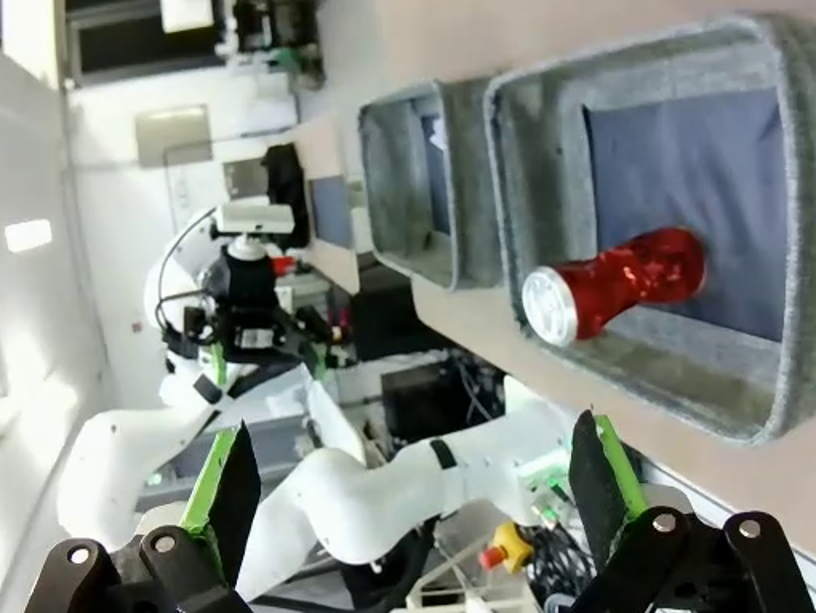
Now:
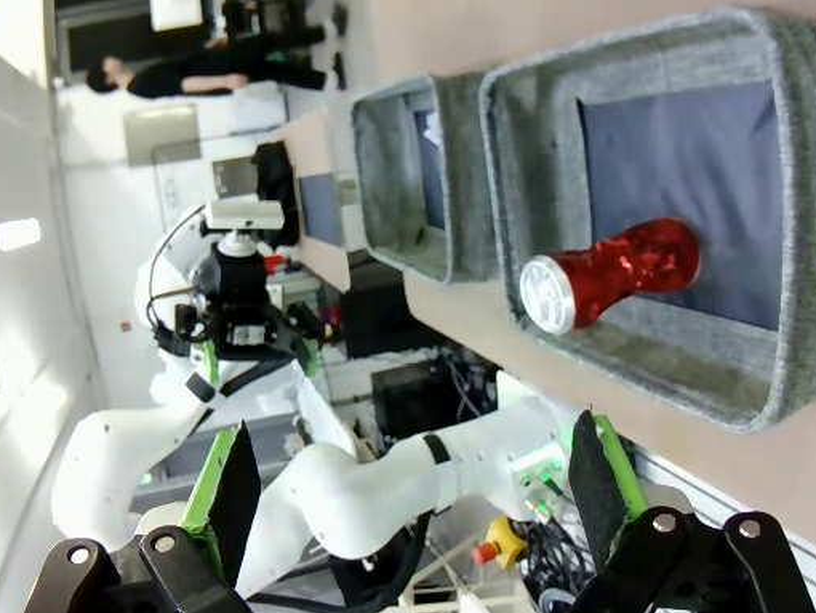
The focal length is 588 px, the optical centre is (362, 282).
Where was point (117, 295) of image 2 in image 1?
[128, 295]
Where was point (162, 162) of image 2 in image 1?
[173, 163]
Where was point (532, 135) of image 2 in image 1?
[537, 141]
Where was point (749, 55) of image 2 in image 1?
[755, 62]
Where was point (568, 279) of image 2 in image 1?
[570, 290]
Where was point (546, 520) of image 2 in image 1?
[552, 526]
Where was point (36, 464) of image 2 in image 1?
[45, 466]
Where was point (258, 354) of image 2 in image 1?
[266, 357]
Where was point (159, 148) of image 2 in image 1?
[170, 149]
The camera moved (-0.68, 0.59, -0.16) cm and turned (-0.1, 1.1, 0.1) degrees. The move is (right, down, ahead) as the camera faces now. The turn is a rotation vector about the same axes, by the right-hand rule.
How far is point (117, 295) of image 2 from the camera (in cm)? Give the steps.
In image 1: (128, 295)
Lens distortion: too large to triangulate
Depth by eye ≈ 529.2 cm
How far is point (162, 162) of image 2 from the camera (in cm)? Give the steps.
In image 1: (173, 163)
Lens distortion: too large to triangulate
Depth by eye ≈ 526.3 cm
